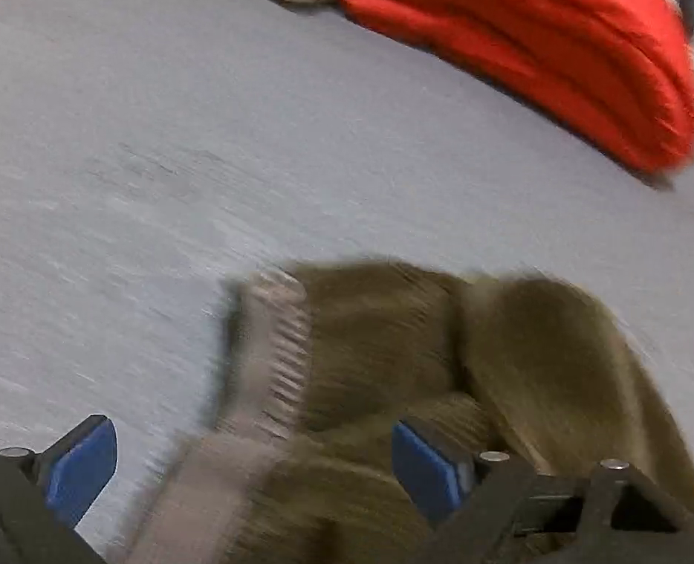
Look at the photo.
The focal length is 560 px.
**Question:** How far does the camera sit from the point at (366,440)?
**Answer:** ~0.303 m

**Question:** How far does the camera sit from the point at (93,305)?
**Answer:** ~0.349 m

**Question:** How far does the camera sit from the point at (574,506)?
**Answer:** ~0.089 m

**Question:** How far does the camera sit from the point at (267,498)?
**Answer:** ~0.251 m

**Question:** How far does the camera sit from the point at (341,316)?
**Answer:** ~0.364 m

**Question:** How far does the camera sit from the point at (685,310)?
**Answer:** ~0.588 m

